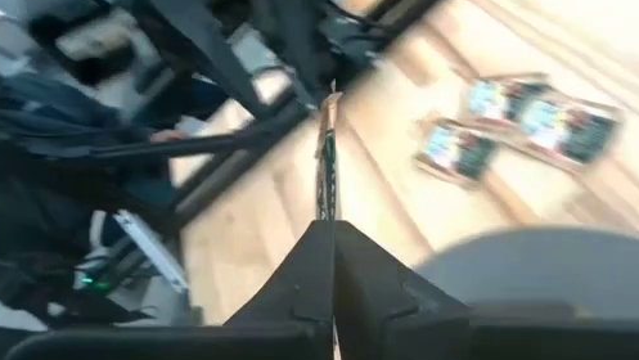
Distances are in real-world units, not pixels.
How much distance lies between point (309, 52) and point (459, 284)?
0.29 meters

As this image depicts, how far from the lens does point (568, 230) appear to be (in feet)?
1.17

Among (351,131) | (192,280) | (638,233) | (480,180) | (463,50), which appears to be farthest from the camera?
(192,280)

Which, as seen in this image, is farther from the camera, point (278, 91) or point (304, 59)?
point (278, 91)

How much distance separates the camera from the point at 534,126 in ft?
1.33

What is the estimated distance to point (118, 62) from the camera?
21.6 cm

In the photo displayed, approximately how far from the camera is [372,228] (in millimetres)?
471

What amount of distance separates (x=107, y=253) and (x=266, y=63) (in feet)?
1.50

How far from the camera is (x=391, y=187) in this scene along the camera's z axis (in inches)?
18.83

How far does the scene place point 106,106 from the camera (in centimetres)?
85.8

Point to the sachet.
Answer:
(327, 198)

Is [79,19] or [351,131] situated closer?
[79,19]

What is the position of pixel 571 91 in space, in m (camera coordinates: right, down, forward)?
(0.236, -0.083, 0.404)

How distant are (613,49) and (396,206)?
0.25m

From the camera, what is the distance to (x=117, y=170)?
598 millimetres

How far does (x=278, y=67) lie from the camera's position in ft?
2.32

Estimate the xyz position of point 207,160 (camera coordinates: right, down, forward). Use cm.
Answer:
(-18.9, -3.4, 68.8)

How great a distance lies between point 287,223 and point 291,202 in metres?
0.03
